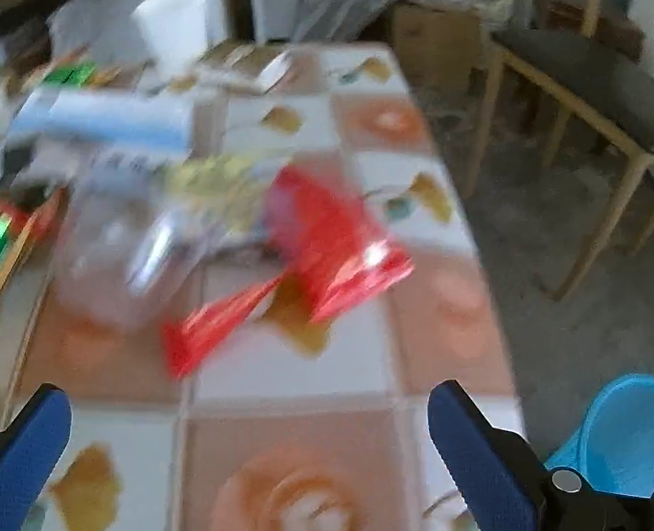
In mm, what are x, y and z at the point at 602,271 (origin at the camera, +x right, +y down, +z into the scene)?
(640, 12, 863)

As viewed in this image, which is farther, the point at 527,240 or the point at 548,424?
the point at 527,240

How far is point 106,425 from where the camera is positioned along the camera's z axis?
0.570 feet

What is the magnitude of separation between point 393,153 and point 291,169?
0.342 ft

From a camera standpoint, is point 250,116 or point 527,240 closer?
point 250,116

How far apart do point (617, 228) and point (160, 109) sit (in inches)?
43.78

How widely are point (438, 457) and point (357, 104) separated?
0.297 metres

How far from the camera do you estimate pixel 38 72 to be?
397 mm

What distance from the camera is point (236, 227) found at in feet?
0.777

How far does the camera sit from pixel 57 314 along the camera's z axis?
212 mm

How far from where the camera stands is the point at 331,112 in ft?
1.170

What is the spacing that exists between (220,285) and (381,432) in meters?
0.115

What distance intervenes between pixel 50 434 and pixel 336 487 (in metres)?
0.118

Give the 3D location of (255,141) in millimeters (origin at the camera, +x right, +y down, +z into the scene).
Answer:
(-53, -95, 324)

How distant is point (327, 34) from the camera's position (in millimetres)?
1118

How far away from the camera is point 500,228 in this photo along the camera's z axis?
927mm

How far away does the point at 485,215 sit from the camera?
0.953m

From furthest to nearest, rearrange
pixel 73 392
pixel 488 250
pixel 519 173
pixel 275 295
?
1. pixel 519 173
2. pixel 488 250
3. pixel 275 295
4. pixel 73 392

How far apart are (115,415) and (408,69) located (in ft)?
4.523

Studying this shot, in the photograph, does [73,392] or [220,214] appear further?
[220,214]

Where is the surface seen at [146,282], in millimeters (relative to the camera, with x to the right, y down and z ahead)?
(-82, 8, 188)

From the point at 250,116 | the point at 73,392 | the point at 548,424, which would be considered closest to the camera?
the point at 73,392

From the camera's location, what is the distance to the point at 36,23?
0.981 meters
